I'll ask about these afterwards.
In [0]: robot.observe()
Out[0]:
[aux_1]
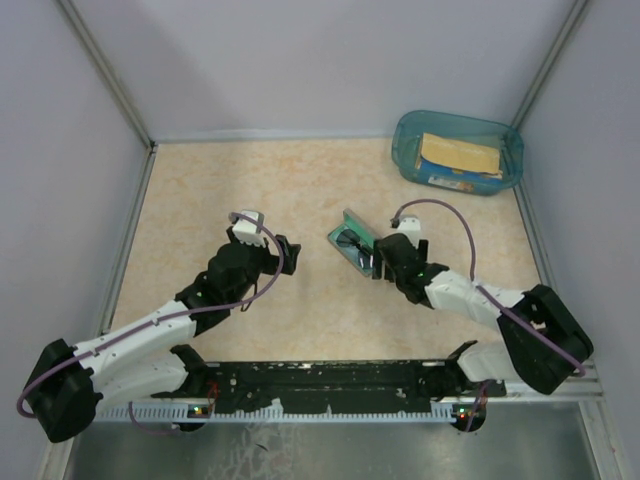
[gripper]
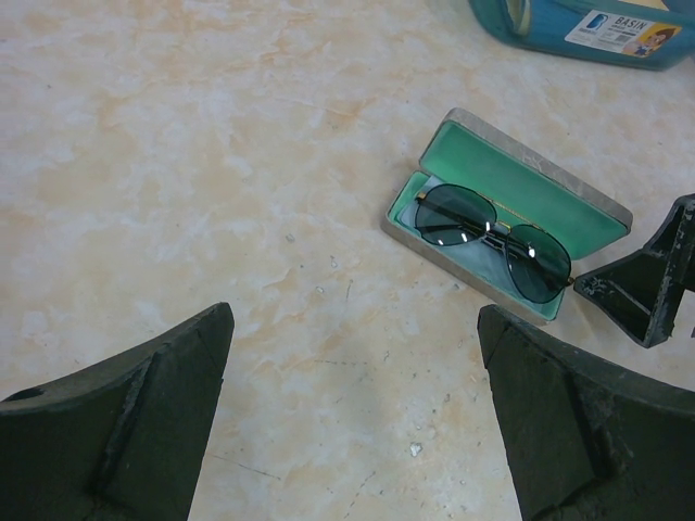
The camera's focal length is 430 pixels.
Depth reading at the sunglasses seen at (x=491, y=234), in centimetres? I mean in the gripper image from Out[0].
The sunglasses seen at (x=491, y=234) have a depth from the camera of 35.1 cm.

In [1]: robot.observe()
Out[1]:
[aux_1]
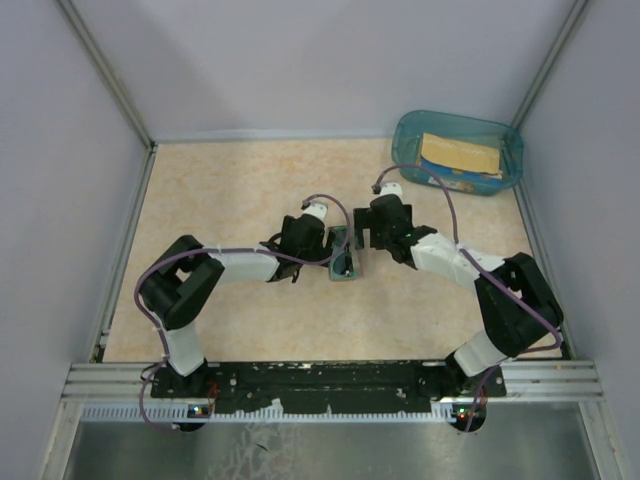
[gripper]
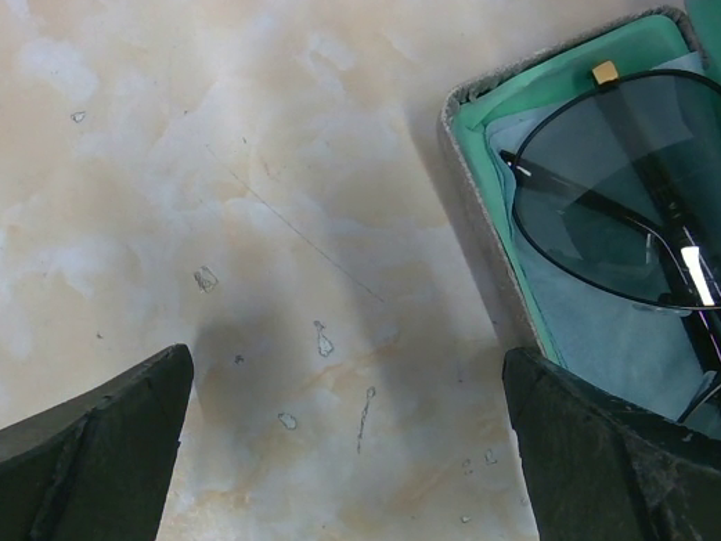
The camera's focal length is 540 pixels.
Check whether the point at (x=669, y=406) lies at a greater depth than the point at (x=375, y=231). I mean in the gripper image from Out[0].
No

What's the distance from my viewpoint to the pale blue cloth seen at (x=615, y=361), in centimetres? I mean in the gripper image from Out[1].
The camera sees the pale blue cloth seen at (x=615, y=361) at a depth of 14.3 cm.

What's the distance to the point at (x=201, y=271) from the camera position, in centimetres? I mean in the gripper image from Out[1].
The distance from the camera to the point at (x=201, y=271) is 15.5 cm.

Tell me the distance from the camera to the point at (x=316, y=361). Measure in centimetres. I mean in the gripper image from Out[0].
The depth of the point at (x=316, y=361) is 29.5 cm.

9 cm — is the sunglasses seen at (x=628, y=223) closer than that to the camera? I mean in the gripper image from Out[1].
No

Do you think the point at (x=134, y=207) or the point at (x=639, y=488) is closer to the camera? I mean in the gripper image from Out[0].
Between the point at (x=639, y=488) and the point at (x=134, y=207), the nearer to the camera turns out to be the point at (x=639, y=488).

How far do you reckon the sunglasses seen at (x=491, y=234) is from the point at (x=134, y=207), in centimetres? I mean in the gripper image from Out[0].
Straight-line distance, the sunglasses seen at (x=491, y=234) to the point at (x=134, y=207): 27.9 cm.

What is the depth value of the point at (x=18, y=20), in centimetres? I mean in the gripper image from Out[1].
The point at (x=18, y=20) lies at roughly 16.0 cm from the camera.

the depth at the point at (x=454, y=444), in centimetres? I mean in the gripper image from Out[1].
The depth at the point at (x=454, y=444) is 15.1 cm.

